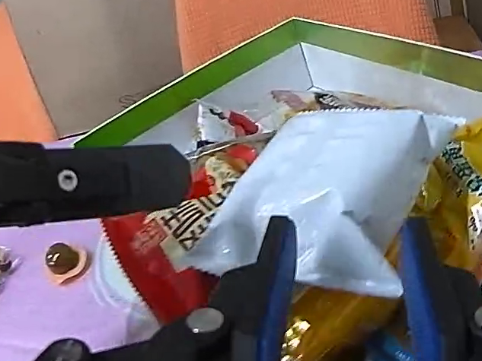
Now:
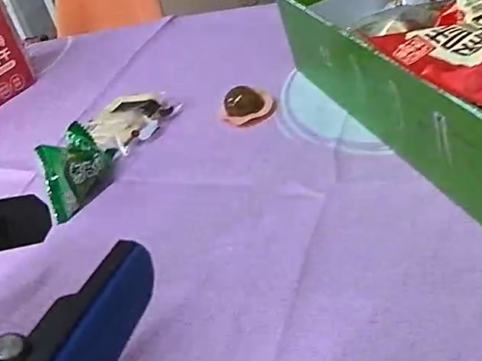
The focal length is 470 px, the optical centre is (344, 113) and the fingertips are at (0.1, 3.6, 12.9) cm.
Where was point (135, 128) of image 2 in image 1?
out of view
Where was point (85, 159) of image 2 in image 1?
out of view
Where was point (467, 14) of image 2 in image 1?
[217, 180]
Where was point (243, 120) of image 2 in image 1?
[62, 278]
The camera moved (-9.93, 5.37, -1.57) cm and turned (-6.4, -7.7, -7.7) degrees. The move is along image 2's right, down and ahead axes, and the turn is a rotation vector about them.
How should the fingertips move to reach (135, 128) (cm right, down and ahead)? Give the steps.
Match in image 1: out of view, so can't triangulate
Depth ≈ 32.2 cm
Right of the camera ≈ -15.4 cm
Down from the camera ≈ 1.1 cm
From the fingertips = (right, down, depth) - fingertips = (-15.4, 1.1, 32.2) - (0.1, 3.6, 12.9) = (-15.5, -2.5, 19.3) cm
Would the fingertips close on that exact spot? no
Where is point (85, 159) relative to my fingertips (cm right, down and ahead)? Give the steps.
Match in image 1: out of view, so can't triangulate
Depth ≈ 27.8 cm
Right of the camera ≈ -17.2 cm
Down from the camera ≈ 3.1 cm
From the fingertips = (right, down, depth) - fingertips = (-17.2, 3.1, 27.8) - (0.1, 3.6, 12.9) = (-17.3, -0.5, 14.9) cm
Would the fingertips close on that exact spot? no
